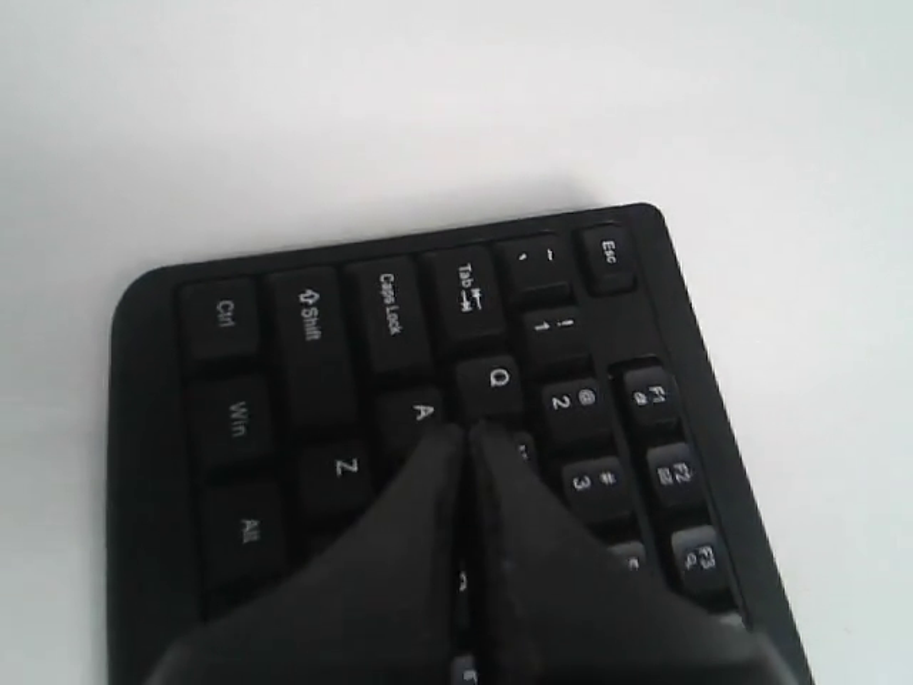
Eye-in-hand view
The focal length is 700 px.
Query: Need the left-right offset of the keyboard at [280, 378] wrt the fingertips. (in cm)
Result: From here, 4.1 cm to the left.
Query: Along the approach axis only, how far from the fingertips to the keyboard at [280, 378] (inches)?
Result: Something like 1.7 in.
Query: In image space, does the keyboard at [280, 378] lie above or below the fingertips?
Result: In the photo, the keyboard at [280, 378] is above the fingertips.
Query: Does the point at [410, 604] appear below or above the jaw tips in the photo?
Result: The point at [410, 604] appears below the jaw tips in the photo.
